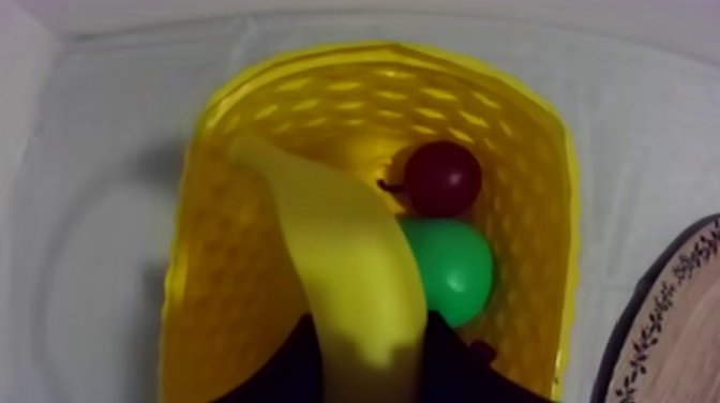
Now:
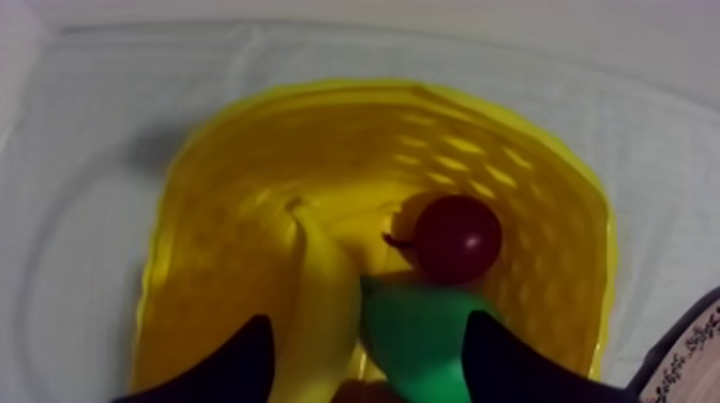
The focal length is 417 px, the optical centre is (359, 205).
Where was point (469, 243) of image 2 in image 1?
[453, 179]
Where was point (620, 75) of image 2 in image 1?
[586, 31]
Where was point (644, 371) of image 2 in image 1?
[635, 300]
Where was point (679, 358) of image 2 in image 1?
[669, 285]
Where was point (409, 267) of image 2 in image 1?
[403, 210]
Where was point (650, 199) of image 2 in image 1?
[624, 141]
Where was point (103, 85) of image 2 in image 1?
[114, 82]
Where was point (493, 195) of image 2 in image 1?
[470, 139]
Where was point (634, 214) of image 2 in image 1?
[610, 155]
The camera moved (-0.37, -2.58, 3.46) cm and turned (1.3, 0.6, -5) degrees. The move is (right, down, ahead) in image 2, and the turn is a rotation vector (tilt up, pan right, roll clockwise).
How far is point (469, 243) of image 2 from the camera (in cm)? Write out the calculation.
Same point in image 1: (453, 179)
Lens distortion: small
Corrected for the turn = (453, 179) rotated by (-1.3, -0.6, 5) degrees = (450, 197)
Parallax in y = 197 - 243 = -46 px
Pixels from centre = 197 - 205 = -8 px
Depth = (focal length · move down - pixels from centre · move ahead) / parallax = (417 · (-2.58) - (-8) · 3.46) / (-46) = (-1075.86 - (-27.68)) / (-46) = -1048.18 / (-46) = 22.8 cm
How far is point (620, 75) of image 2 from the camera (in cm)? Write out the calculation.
Same point in image 1: (586, 31)
Lens distortion: too large to triangulate
Estimated depth ≈ 30.1 cm
